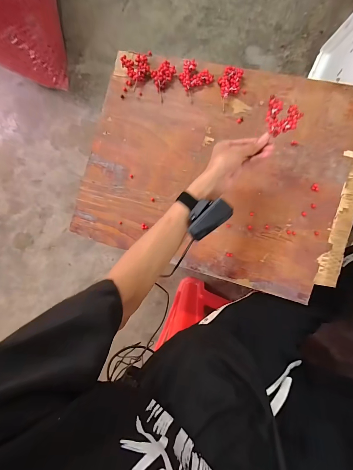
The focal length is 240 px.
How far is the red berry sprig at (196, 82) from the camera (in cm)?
52.2
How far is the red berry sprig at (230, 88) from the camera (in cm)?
51.3
